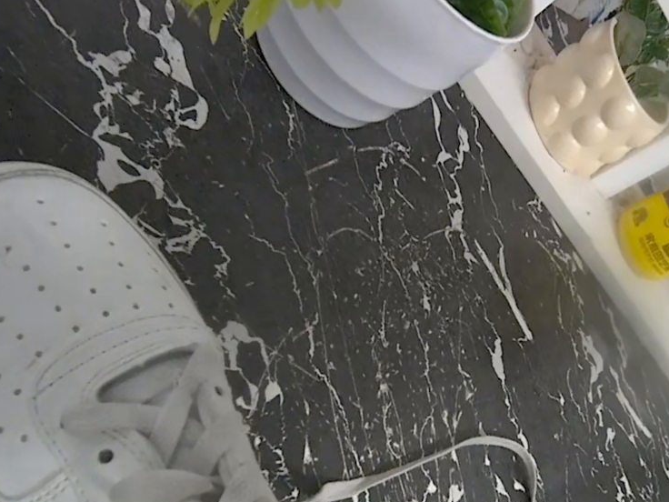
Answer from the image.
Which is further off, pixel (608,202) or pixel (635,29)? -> pixel (608,202)
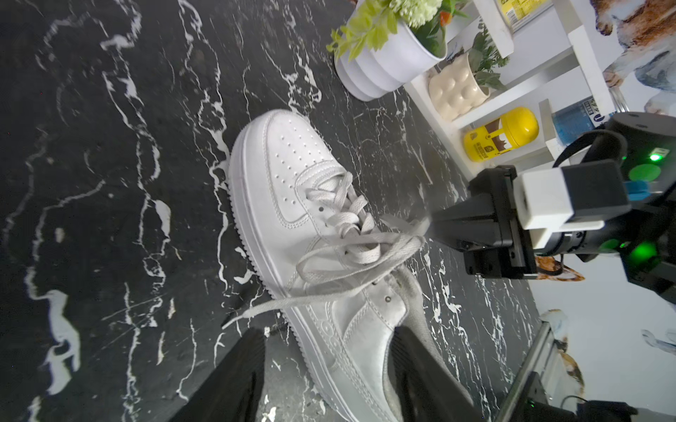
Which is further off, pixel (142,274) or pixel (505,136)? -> pixel (505,136)
